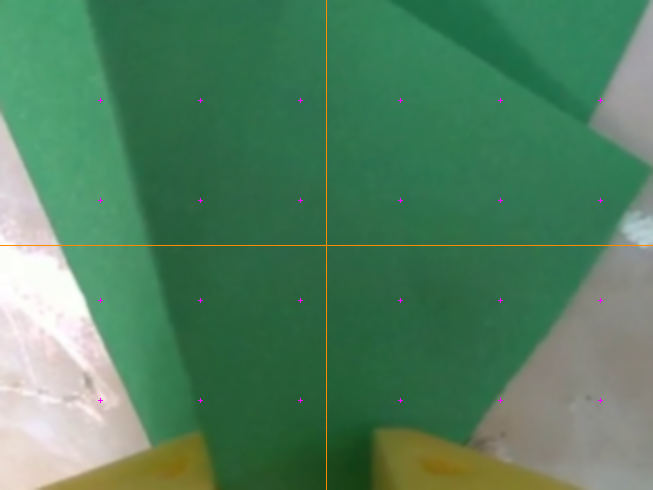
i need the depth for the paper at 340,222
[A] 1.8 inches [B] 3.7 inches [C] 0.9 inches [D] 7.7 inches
B
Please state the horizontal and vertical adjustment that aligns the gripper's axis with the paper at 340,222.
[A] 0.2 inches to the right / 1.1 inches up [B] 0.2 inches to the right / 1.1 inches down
A
